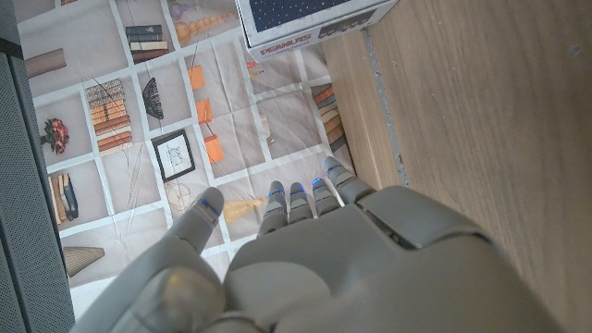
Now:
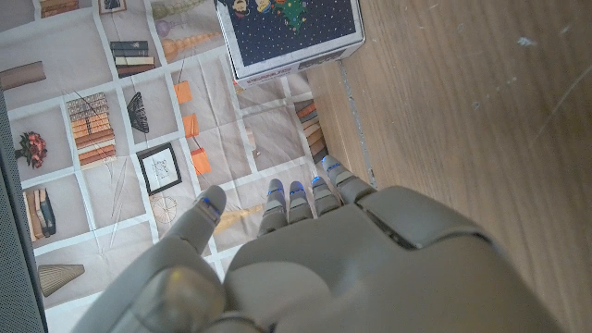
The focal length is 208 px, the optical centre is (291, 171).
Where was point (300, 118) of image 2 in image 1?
[317, 104]
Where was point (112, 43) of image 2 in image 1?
[127, 29]
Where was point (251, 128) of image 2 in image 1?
[265, 113]
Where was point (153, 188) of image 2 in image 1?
[167, 175]
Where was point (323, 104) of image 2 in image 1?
[342, 86]
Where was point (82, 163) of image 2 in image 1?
[101, 149]
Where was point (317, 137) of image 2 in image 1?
[335, 124]
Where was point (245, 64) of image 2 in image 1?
[258, 29]
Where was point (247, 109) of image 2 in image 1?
[261, 94]
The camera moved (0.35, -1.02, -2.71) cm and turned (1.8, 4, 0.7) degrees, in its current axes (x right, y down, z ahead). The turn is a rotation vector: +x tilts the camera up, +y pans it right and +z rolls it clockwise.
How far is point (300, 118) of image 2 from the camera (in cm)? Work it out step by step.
Match in image 1: (317, 104)
Lens distortion: small
With the camera's turn undone = (317, 104) rotated by (-1.8, -4, -0.7) degrees = (301, 111)
Parallax in y = 111 − 118 = -7 px, too small to triangulate
Depth by eye ≈ 57.2 cm
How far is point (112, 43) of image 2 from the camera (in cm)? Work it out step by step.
Match in image 1: (127, 29)
Lens distortion: small, but non-square pixels can throw off triangulation
Depth by eye ≈ 57.5 cm
